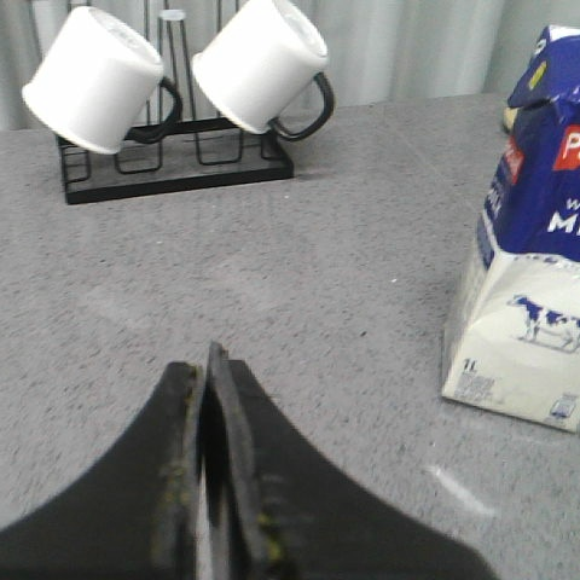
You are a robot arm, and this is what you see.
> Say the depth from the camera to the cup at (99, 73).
45.9 cm
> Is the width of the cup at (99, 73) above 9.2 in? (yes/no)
No
